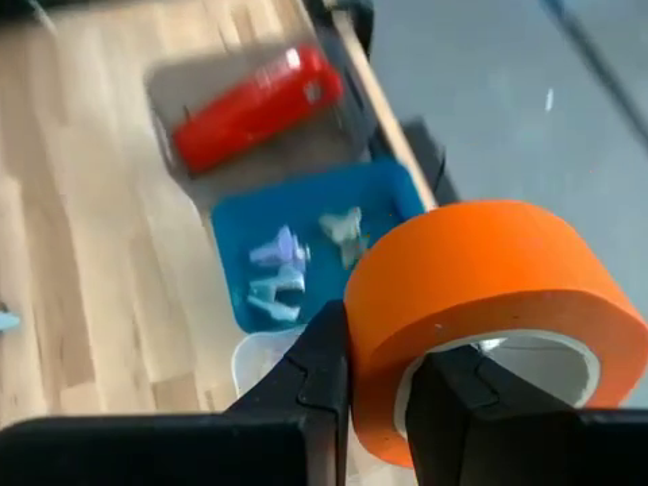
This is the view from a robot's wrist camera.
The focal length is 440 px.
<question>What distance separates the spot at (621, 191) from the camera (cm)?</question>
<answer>150.4 cm</answer>
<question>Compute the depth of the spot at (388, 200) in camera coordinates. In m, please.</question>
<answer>0.452 m</answer>
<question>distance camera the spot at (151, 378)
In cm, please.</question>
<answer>39.2 cm</answer>
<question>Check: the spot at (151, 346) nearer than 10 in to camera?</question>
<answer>no</answer>
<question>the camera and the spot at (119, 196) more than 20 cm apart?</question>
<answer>yes</answer>
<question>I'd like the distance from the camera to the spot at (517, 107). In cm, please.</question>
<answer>161.6 cm</answer>
